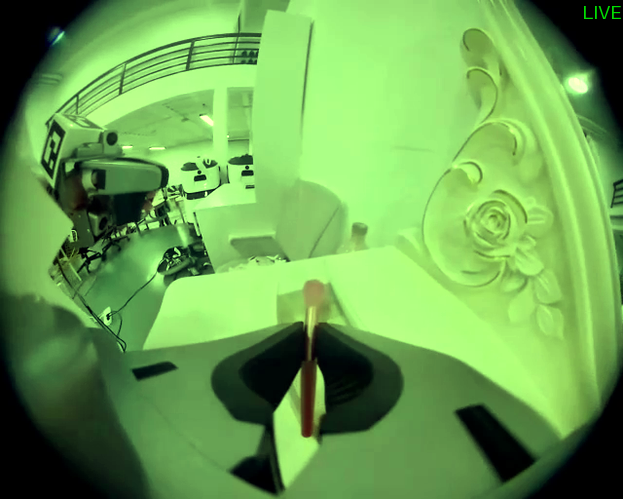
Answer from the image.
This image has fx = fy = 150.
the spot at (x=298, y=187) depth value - 670 millimeters.
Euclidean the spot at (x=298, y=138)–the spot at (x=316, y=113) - 200 millimeters.
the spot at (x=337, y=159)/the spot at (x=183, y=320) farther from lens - The spot at (x=337, y=159).
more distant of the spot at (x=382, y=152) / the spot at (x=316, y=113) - The spot at (x=316, y=113).
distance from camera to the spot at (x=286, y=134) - 615 millimeters.
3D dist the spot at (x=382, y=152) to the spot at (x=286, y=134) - 594 millimeters.
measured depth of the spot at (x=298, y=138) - 643 millimeters.
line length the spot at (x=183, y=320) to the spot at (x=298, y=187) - 657 millimeters.
